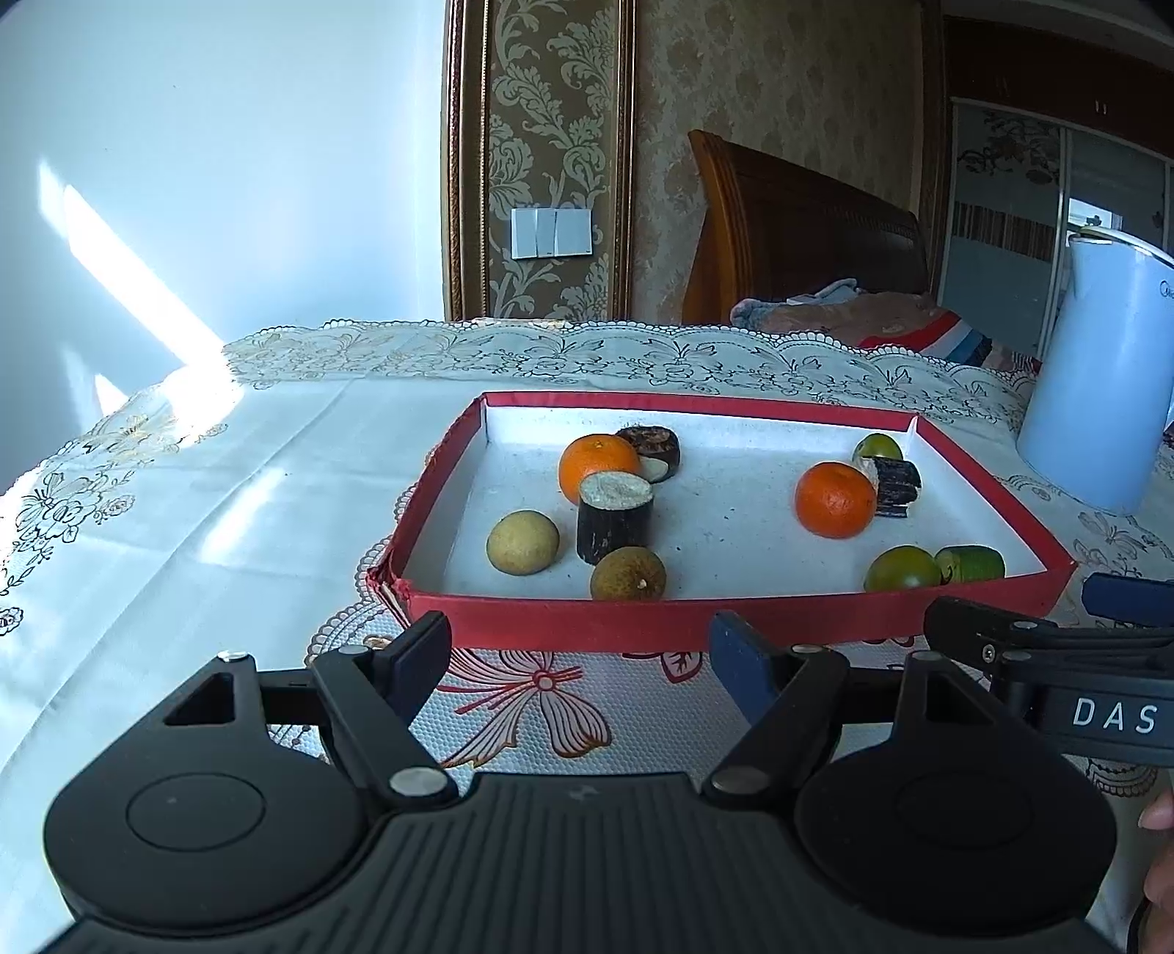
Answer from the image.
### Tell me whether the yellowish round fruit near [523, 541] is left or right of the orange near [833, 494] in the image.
left

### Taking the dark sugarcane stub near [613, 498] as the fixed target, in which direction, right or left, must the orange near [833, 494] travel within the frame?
left

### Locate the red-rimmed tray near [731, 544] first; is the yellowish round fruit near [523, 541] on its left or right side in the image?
left

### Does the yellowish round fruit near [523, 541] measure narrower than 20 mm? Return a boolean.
false

